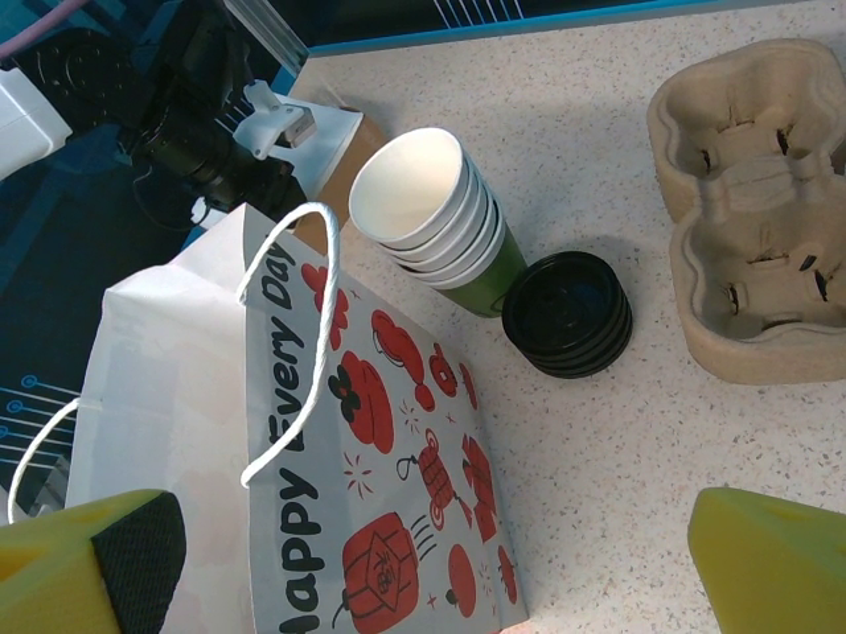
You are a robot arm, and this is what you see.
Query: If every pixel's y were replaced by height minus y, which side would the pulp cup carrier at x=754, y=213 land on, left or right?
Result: right
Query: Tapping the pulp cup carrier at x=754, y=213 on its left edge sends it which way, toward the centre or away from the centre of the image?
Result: away from the centre
